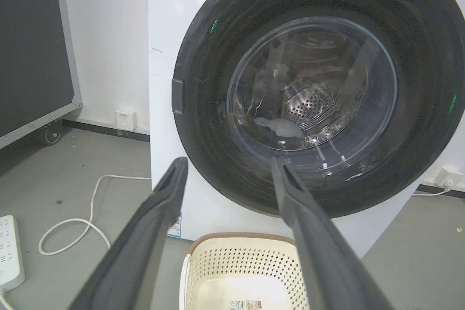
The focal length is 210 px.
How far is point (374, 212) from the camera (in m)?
0.507
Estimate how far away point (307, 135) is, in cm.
46.2
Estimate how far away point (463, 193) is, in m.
1.088
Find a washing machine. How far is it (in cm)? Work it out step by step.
Location: (333, 84)
Edge pixels: (150, 128), (455, 128)
Apparent span = 455 − 150 = 305 px
Actual span ≈ 56.3 cm
Depth = focal length × actual span / apparent span = 210 × 56.3 / 305 = 38.8 cm
